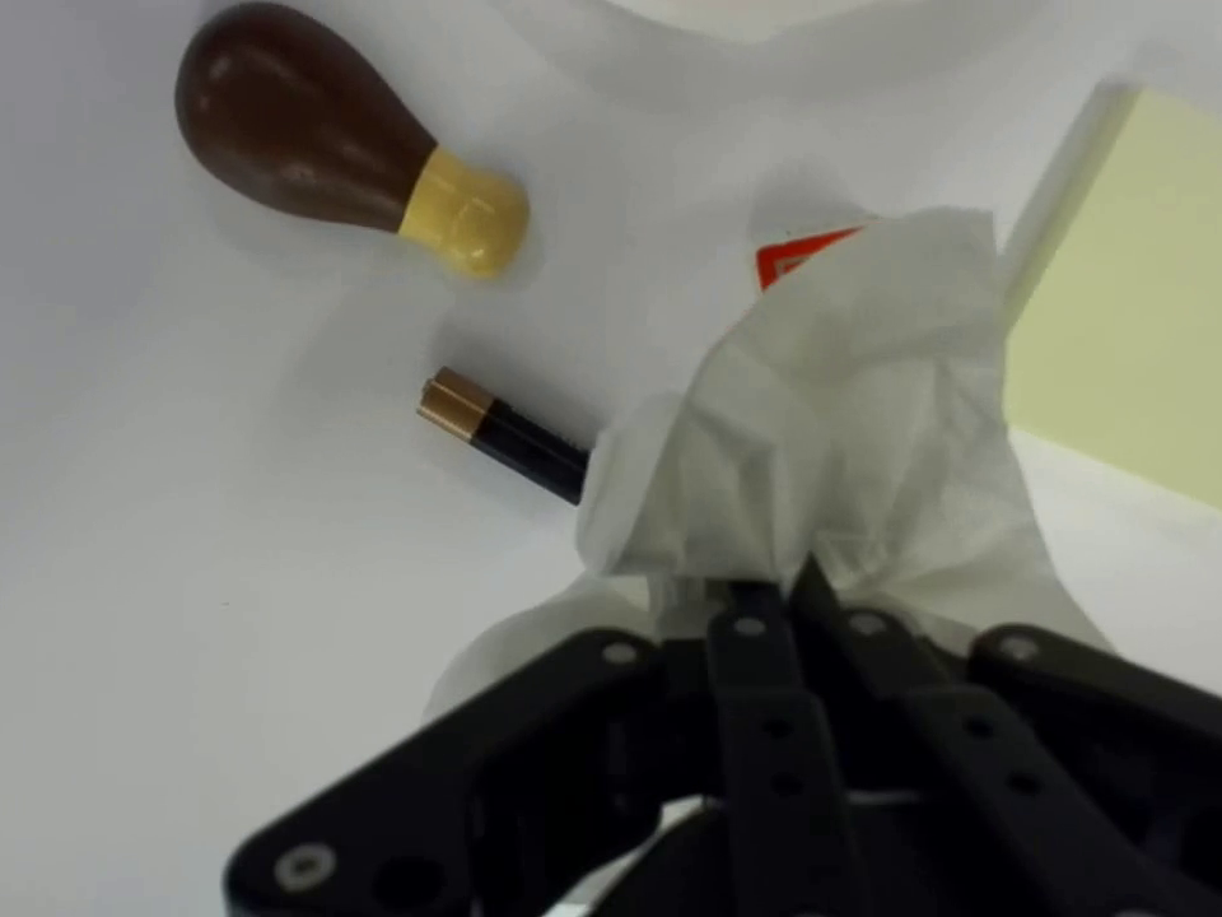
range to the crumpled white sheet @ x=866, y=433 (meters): 0.149
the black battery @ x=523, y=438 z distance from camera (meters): 0.233
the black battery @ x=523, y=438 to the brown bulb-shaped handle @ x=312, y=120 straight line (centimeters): 8.7
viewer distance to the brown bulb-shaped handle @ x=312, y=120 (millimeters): 206
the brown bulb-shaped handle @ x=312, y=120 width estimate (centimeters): 3.6
